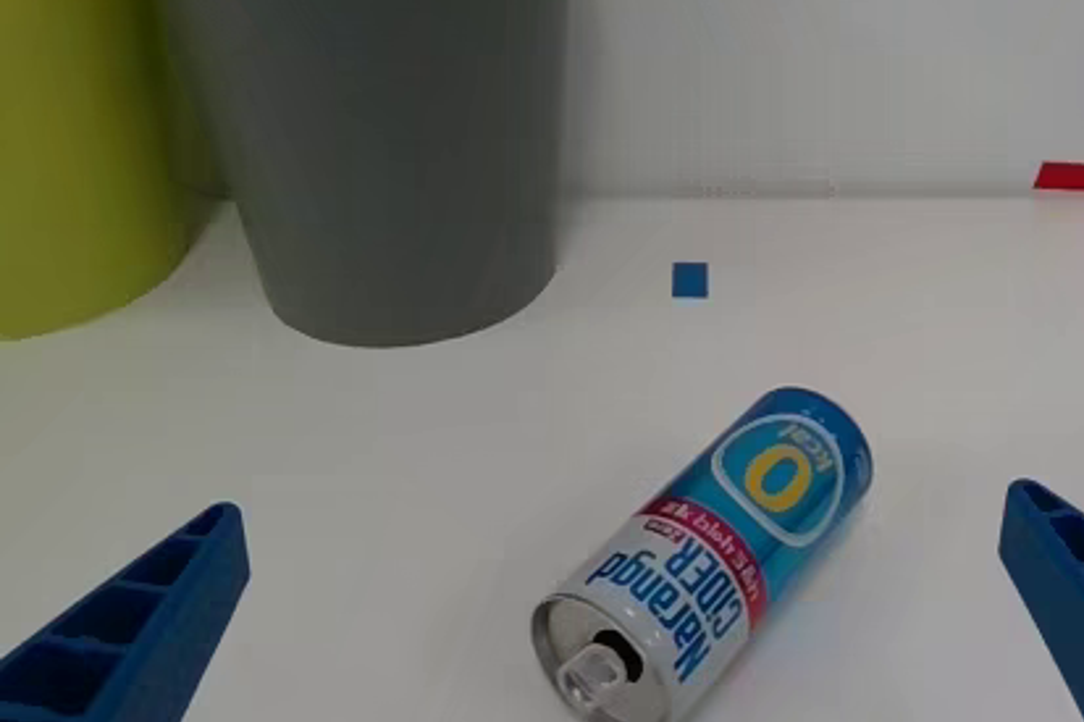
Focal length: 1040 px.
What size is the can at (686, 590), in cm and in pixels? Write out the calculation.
Real size ≈ 13.8 cm
Edges: (569, 708), (855, 422)
Size in pixels = √((855 − 569)² + (708 − 422)²) = 404 px
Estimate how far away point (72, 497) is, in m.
0.409
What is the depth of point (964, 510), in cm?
39.7
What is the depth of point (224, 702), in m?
0.323
